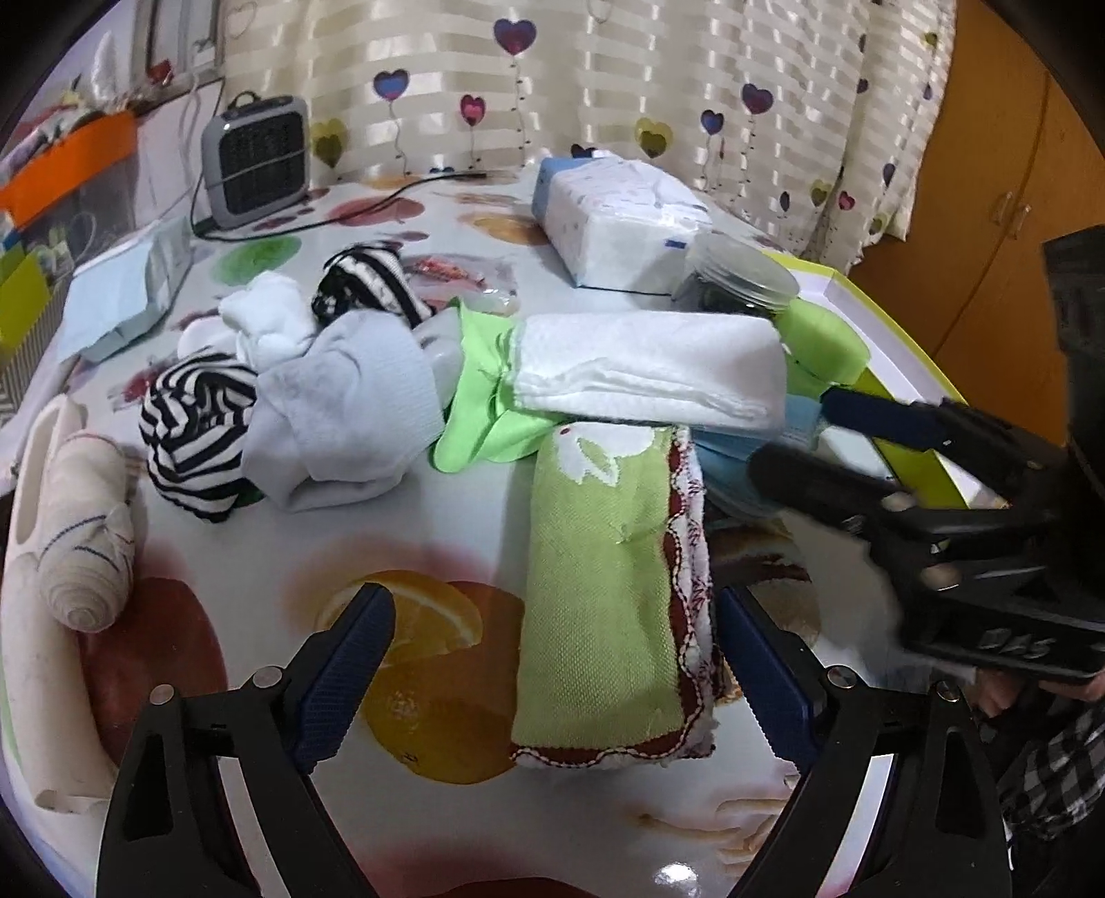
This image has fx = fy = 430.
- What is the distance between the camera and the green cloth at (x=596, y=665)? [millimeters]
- I'd estimate 95 millimeters.
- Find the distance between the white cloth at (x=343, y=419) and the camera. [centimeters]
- Maybe 12.1 centimeters.
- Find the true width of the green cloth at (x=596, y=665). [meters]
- About 0.039 meters across.
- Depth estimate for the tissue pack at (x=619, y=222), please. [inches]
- Depth: 8.6 inches.
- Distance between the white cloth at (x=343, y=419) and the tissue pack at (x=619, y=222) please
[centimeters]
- About 19.3 centimeters, straight-line.
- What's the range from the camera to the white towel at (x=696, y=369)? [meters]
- Close to 0.135 meters.
